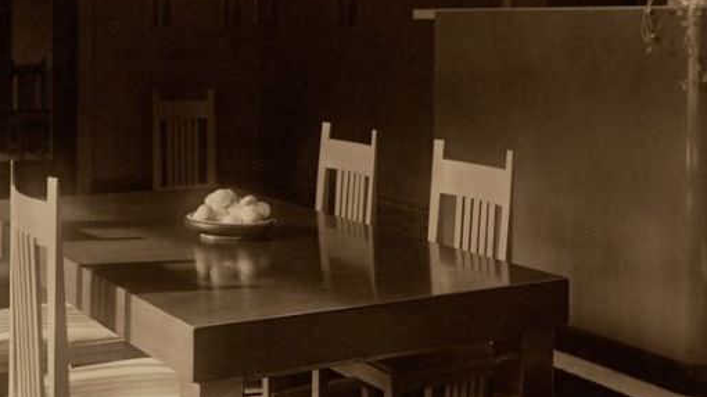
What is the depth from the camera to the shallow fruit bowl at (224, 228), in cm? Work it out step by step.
Edges: (185, 225), (274, 227)
Actual size parallel to the image plane ≈ 27.5 cm
Size in pixels = √((274 - 185)² + (227 - 225)²) = 89 px
Focal length ≈ 1140 px
Distance from the camera = focal length · actual size / size in pixels = 1140 · 27.5 / 89 = 352.2 cm
